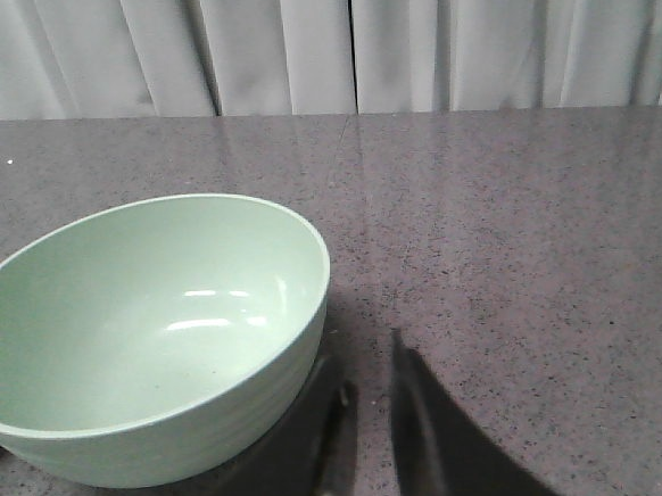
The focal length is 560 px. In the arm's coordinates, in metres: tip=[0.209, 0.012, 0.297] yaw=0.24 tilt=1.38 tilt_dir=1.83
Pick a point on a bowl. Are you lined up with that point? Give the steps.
Bowl: at (148, 324)
Spot straight below the gripper: below the image
Gap right in the image ≈ -0.167 m
Gap up in the image ≈ 0.219 m
Image right, in the arm's axes = (cos(yaw), sin(yaw)) = (cos(0.24), sin(0.24)) = (0.971, 0.238)
Image up, in the arm's axes = (-sin(yaw), cos(yaw)) = (-0.238, 0.971)
Move = gap right × image right + gap up × image up = -0.167 × (0.971, 0.238) + 0.219 × (-0.238, 0.971) = (-0.214, 0.173) m
New position = tip + move = (0.209, 0.012) + (-0.214, 0.173) = (-0.005, 0.185) m
Length of the move = √((-0.214)² + 0.173²) = 0.275 m
Lined up (within 0.02 m)? 0.275 ≥ 0.02, so no
